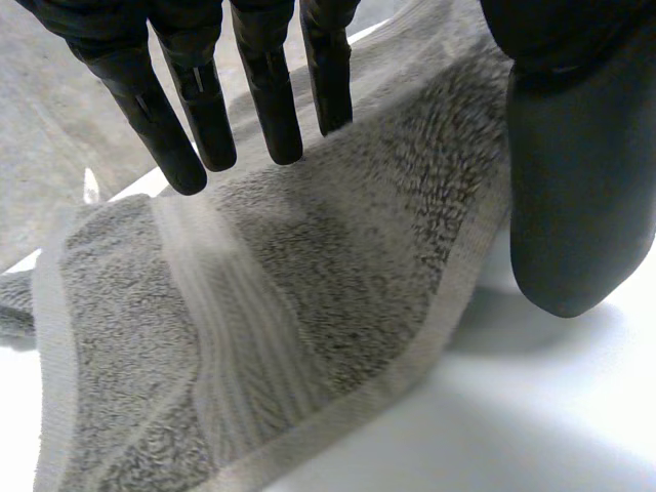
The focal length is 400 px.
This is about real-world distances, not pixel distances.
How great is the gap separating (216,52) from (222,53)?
13 millimetres

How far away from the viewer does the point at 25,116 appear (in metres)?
0.571

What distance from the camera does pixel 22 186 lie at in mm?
577

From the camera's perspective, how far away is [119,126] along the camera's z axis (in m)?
0.651

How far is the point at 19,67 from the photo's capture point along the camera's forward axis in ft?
1.845

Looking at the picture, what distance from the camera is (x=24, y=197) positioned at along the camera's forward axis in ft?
1.903

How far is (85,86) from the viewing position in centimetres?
61.5

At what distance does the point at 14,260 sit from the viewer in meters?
0.580

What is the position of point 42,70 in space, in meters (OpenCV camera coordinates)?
(-0.415, -0.260, 0.578)

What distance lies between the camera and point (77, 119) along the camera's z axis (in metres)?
0.612

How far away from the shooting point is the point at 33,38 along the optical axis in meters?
0.568

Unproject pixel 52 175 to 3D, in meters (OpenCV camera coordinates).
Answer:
(-0.415, -0.111, 0.599)

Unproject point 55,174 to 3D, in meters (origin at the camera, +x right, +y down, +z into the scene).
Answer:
(-0.412, -0.113, 0.602)
